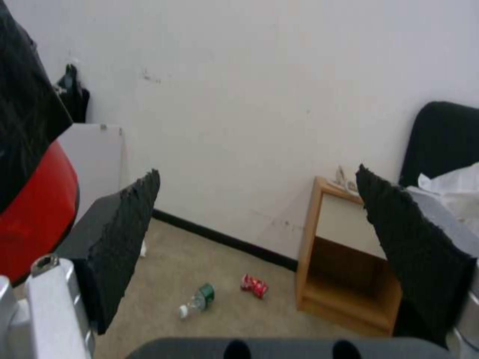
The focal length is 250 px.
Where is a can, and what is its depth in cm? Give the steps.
Location: (254, 285)
Opposite edges: (241, 280), (266, 292)
Size in the image = √((266 - 241)² + (292 - 280)²) = 28 px
Physical size ≈ 12.2 cm
Distance from the camera = focal length · physical size / size in the image = 250 · 12.2 / 28 = 108.9 cm
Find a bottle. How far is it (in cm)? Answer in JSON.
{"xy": [197, 300], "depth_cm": 94.3}
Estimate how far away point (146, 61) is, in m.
1.516
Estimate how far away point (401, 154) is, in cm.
127.2
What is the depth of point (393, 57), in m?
1.233
